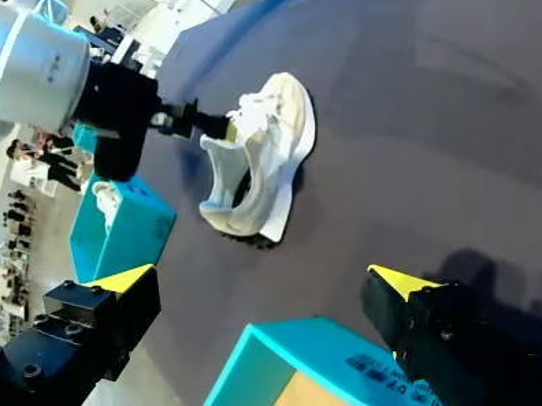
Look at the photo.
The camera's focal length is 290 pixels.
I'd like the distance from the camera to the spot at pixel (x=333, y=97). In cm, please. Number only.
44.2
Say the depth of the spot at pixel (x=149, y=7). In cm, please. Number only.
427.0
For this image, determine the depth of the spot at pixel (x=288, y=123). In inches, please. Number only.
16.2
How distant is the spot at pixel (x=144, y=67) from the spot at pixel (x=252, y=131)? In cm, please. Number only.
146.8
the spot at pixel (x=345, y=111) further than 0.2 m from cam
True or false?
true
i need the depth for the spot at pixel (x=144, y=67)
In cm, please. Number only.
145.6
